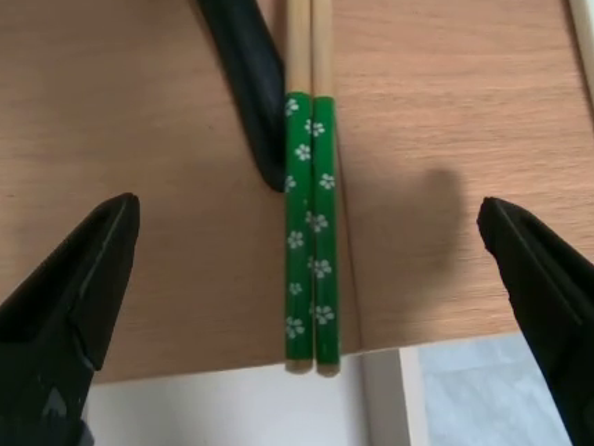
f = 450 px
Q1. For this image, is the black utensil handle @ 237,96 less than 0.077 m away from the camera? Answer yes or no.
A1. No

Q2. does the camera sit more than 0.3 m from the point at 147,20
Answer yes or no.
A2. No

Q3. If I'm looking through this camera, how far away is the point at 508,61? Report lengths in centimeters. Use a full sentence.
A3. The z-distance from the camera to the point at 508,61 is 16.4 cm.

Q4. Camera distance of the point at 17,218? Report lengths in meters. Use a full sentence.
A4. The point at 17,218 is at a depth of 0.137 m.

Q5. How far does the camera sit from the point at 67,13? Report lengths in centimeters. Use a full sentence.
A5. The camera sees the point at 67,13 at a depth of 14.7 cm.

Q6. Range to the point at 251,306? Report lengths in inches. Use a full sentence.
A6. The distance from the camera to the point at 251,306 is 5.7 in.

